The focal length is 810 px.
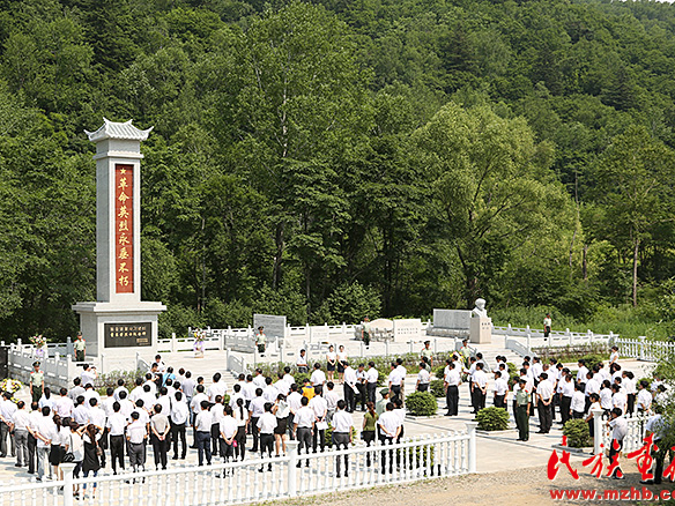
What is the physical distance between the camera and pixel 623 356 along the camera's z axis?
3774 cm

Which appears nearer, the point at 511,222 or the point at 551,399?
the point at 551,399

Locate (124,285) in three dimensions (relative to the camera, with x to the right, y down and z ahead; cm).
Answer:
(-893, 138, 3364)

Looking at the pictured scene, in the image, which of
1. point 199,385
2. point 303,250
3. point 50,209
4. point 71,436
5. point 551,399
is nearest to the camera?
point 71,436

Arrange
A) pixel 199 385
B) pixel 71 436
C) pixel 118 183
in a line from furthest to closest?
1. pixel 118 183
2. pixel 199 385
3. pixel 71 436

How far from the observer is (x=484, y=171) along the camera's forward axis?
54.8 meters

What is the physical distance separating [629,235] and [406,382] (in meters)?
37.7

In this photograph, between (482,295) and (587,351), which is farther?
(482,295)

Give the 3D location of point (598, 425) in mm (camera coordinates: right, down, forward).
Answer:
(5450, 3614, 17044)

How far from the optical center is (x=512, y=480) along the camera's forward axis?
15359 mm

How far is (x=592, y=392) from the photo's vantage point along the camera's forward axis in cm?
1899

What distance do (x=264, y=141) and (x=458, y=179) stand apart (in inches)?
522

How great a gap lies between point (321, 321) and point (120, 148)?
767 inches

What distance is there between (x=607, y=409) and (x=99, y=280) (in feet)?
73.7

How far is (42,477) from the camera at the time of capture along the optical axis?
1520 cm

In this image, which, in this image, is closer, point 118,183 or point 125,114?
point 118,183

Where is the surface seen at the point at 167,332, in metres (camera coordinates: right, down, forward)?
(-9.66, 4.49, 45.59)

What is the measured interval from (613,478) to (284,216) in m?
35.9

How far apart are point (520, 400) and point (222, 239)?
33890 mm

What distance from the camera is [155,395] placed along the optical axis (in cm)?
1705

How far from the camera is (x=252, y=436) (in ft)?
62.1

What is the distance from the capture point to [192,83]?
73760mm

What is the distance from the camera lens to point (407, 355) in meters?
34.4
